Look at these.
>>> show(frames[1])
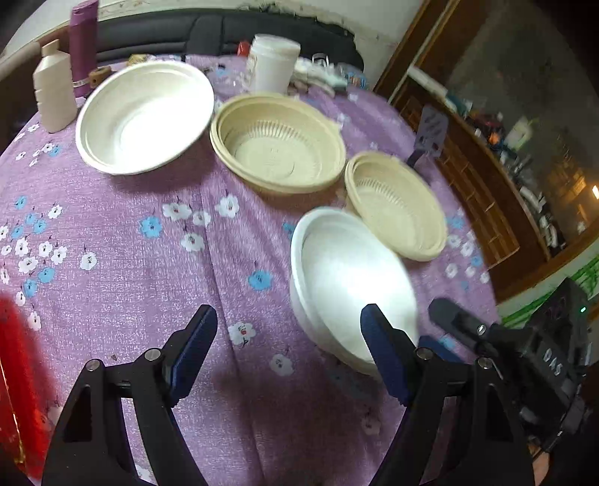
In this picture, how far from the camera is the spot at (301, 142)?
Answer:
275 millimeters.
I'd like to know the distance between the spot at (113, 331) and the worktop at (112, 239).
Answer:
81 millimeters.
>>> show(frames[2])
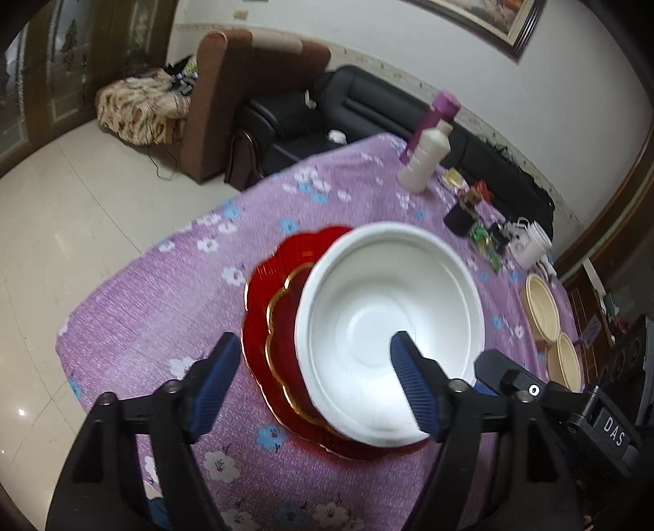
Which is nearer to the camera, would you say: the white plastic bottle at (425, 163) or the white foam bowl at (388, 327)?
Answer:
The white foam bowl.
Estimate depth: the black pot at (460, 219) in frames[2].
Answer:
415 millimeters.
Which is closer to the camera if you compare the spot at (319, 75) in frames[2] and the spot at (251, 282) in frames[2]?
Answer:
The spot at (251, 282) in frames[2].
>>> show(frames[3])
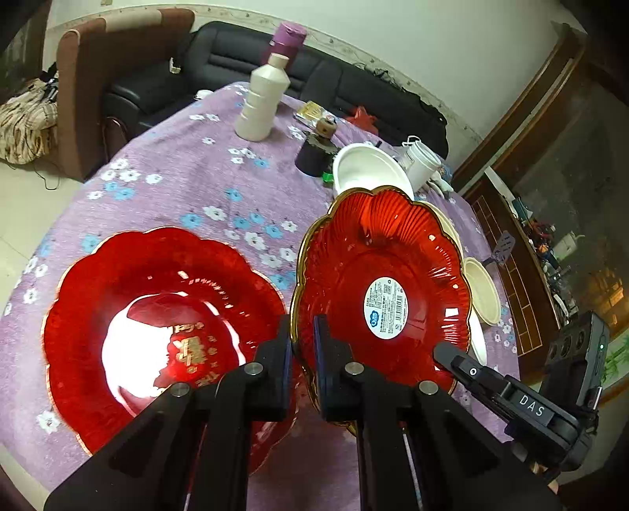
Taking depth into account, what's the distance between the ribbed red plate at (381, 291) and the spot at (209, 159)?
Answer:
292 millimeters.
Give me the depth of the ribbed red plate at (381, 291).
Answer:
167 millimeters.
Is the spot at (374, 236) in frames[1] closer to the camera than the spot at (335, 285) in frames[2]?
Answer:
No.
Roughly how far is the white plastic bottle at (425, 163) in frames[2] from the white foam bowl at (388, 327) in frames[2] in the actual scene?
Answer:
372 millimeters.
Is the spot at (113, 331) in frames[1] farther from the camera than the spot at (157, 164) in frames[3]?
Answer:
No.
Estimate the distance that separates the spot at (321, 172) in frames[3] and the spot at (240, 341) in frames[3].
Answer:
304 millimeters.
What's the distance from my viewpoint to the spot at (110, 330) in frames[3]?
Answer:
152 millimeters.
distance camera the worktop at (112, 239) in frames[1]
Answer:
162 millimeters.
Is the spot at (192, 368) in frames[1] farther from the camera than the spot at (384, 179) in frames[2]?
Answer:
No.
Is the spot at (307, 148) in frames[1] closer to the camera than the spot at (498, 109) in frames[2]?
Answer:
Yes.
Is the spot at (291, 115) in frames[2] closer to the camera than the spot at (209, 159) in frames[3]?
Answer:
No.
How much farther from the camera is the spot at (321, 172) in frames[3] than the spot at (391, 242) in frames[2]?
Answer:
221 millimeters.
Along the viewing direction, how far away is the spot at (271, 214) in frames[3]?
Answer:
311 millimeters.
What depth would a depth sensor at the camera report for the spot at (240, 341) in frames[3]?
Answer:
201 millimeters.
